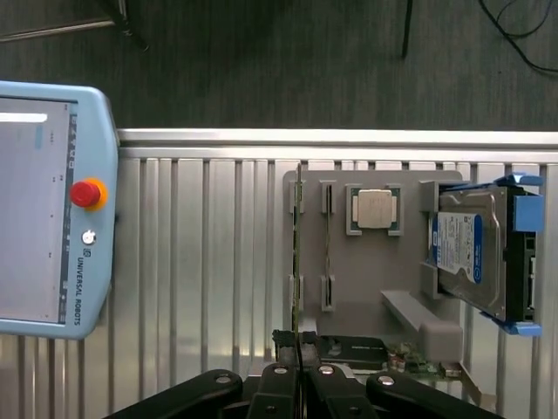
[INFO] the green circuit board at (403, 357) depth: 35.2 centimetres
